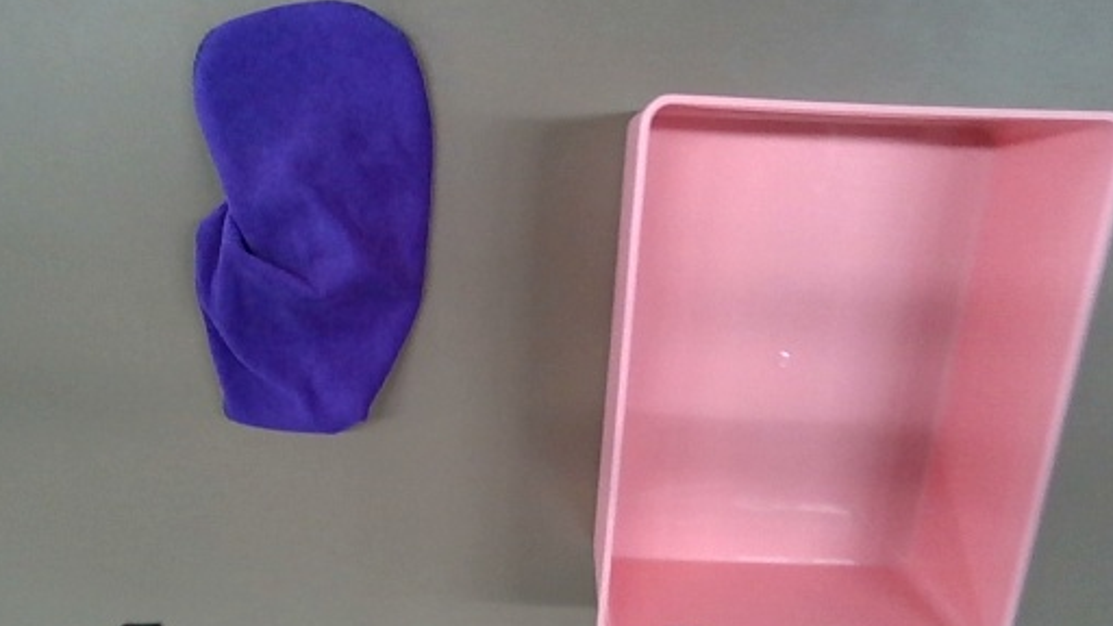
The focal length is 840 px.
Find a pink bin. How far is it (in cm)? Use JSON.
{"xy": [855, 283], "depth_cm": 52.5}
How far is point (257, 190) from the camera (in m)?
0.489
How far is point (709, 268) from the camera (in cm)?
52.4
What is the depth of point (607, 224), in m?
0.521
